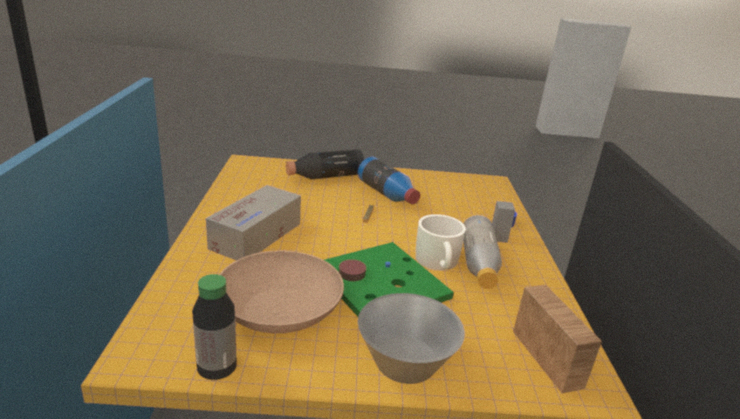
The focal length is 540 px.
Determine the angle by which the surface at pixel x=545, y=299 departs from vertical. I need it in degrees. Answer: about 90°
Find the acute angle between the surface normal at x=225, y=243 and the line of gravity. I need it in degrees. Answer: about 90°
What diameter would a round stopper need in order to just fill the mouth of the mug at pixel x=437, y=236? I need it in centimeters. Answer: about 6.8 centimeters
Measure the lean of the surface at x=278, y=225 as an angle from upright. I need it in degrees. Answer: about 0°
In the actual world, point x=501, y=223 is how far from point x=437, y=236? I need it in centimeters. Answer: about 17.2 centimeters
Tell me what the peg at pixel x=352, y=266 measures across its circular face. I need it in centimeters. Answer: about 4.1 centimeters
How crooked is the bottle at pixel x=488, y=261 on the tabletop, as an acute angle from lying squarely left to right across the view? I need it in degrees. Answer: about 86°
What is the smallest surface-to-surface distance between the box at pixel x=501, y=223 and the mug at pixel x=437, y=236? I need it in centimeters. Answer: about 9.3 centimeters
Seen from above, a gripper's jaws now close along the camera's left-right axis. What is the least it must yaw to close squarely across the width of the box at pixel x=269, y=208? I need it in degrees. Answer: about 25°
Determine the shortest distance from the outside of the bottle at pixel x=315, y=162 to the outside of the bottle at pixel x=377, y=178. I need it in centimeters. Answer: about 1.9 centimeters
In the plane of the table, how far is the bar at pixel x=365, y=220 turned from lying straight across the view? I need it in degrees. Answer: about 79°
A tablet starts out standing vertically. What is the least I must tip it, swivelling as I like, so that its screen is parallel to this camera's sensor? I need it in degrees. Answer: about 27°
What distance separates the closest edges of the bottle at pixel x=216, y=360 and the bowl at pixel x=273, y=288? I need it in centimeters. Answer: about 1.8 centimeters
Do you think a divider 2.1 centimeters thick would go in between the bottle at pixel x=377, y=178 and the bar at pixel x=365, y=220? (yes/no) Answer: yes
